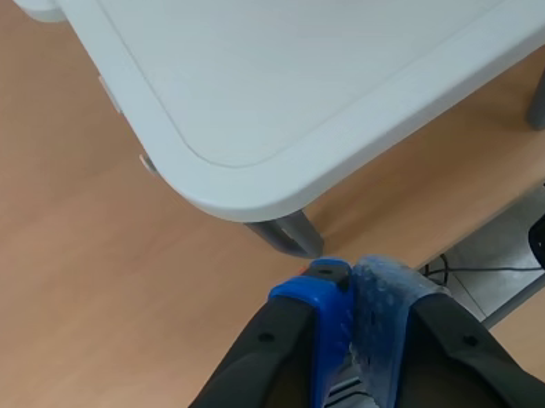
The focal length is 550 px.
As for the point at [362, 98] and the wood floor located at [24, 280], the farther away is the wood floor located at [24, 280].
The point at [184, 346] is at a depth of 50.7 centimeters.
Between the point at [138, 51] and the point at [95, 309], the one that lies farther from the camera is the point at [95, 309].
